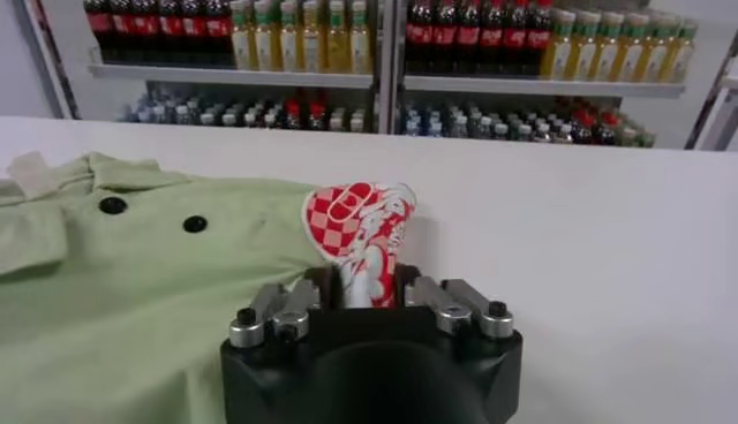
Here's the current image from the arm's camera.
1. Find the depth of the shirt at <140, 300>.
237 millimetres
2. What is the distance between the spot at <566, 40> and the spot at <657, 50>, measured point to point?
282 millimetres
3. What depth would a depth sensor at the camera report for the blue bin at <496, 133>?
blue bin not visible
